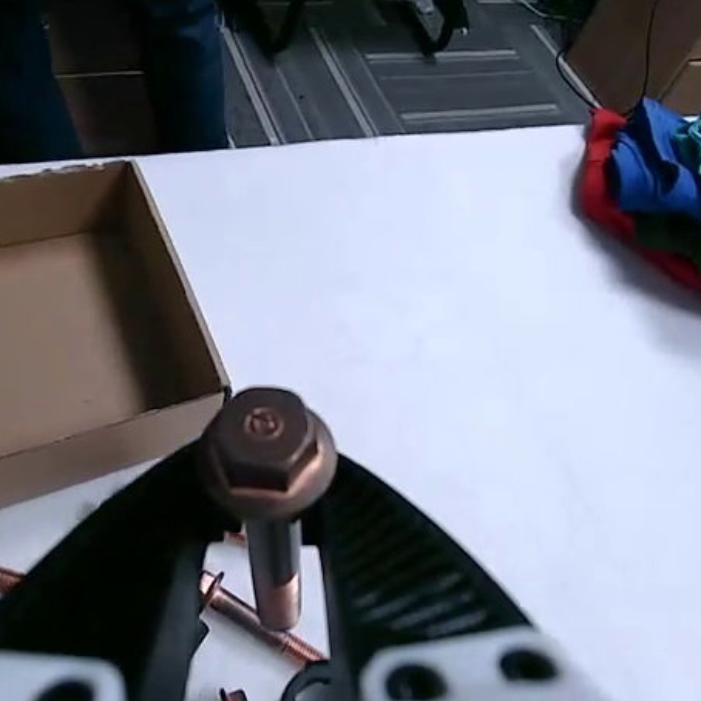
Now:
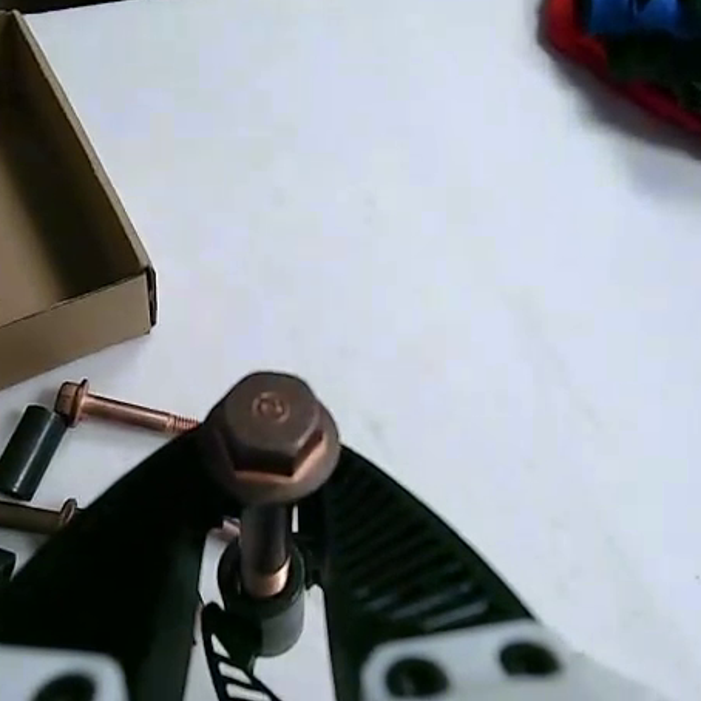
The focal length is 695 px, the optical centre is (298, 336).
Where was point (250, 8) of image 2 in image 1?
[320, 164]
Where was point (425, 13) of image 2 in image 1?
[471, 178]
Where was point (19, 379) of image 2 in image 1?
[96, 474]
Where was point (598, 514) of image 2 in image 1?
[619, 657]
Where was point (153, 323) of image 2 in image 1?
hidden
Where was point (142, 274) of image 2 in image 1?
[221, 392]
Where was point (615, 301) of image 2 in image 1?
[638, 452]
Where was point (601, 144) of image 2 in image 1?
[627, 305]
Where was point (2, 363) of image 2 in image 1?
[88, 459]
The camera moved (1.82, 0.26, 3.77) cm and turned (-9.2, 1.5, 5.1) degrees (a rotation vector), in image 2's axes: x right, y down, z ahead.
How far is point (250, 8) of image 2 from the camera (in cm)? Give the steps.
Same point in image 1: (320, 164)
Lens distortion: small
With the camera's turn undone = (320, 164) rotated by (9.2, -1.5, -5.1) degrees = (281, 39)
Disparity in x = 281 − 250 = 31 px
Pixels from centre = 281 − 298 = -17 px
Depth = (focal length × move right − pixels from centre × move ahead) / disparity = (695 × 1.82 − (-17) × 3.77) / 31 = (1264.9 − (-64.09)) / 31 = 1328.99 / 31 = 42.9 cm
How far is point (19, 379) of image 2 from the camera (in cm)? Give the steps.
Same point in image 1: (96, 474)
Lens distortion: small
With the camera's turn undone = (96, 474) rotated by (9.2, -1.5, -5.1) degrees = (89, 379)
Disparity in x = 89 − 19 = 70 px
Pixels from centre = 89 − 298 = -209 px
Depth = (focal length × move right − pixels from centre × move ahead) / disparity = (695 × 1.82 − (-209) × 3.77) / 70 = (1264.9 − (-787.93)) / 70 = 2052.83 / 70 = 29.3 cm
